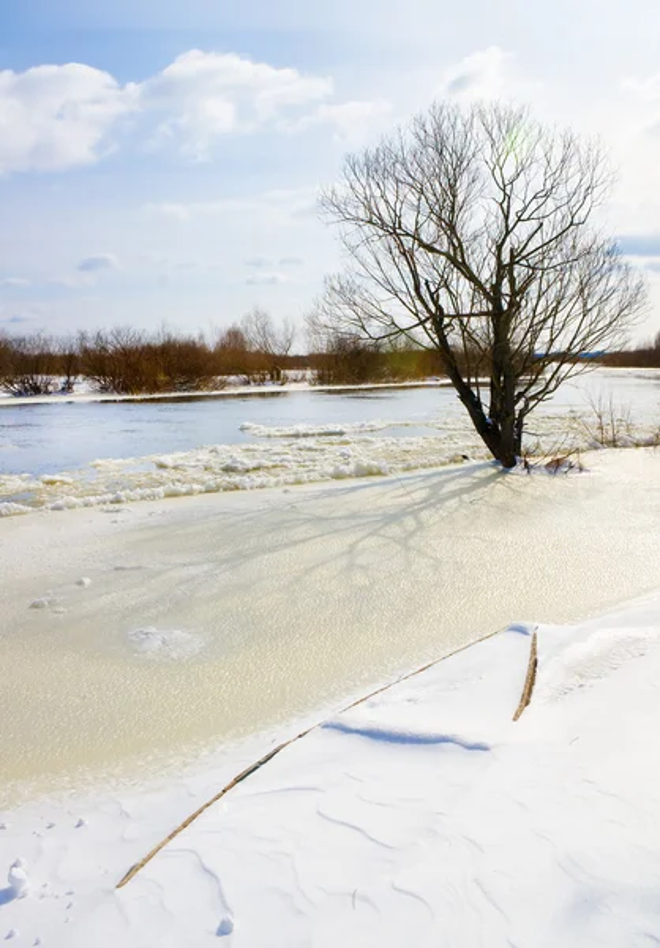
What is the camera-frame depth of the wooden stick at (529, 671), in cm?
270.8
